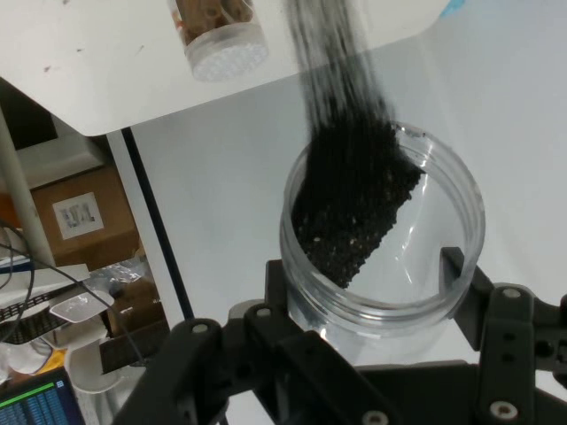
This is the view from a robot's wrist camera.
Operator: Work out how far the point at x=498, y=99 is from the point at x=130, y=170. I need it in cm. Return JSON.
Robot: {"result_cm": 79.4}
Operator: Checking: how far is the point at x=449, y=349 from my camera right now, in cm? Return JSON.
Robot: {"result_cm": 116.6}
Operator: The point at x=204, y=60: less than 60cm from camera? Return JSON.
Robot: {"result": true}
